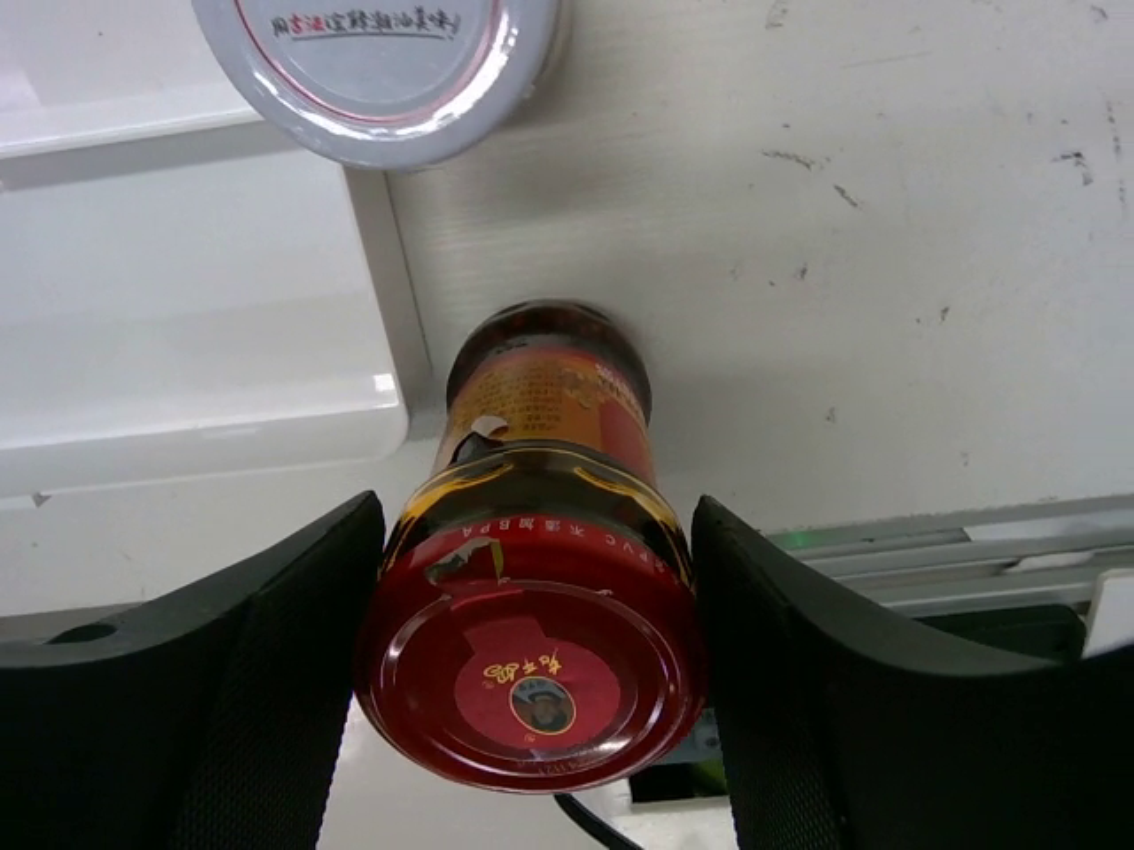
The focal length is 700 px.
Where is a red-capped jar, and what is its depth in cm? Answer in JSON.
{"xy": [528, 659], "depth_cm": 11.4}
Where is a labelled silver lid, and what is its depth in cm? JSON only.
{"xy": [396, 84], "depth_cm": 11.9}
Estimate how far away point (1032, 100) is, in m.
0.200
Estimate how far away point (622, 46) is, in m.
0.197
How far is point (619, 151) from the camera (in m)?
0.211
